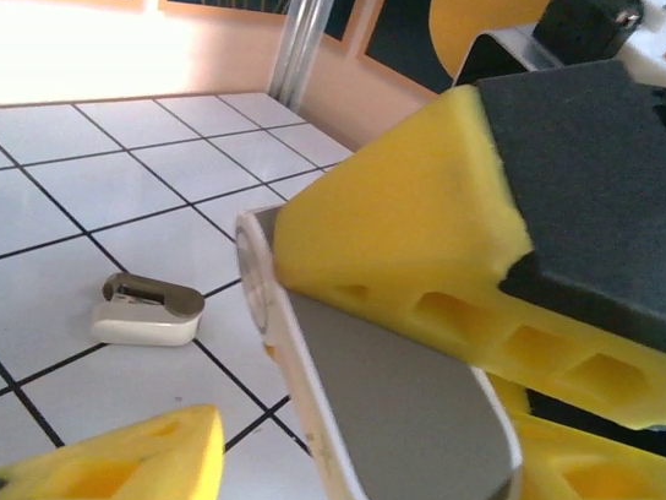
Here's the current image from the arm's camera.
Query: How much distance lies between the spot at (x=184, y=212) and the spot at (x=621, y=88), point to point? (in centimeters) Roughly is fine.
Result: Approximately 40 cm.
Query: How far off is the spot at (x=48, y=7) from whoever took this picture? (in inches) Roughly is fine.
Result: Approximately 18 in.
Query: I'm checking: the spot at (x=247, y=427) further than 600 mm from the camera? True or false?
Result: False.
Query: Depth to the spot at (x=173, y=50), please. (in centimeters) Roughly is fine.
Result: Approximately 59 cm.
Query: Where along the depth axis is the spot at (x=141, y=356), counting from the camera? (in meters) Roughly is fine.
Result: Approximately 0.30 m.
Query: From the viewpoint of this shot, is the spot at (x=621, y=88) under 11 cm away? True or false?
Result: True.
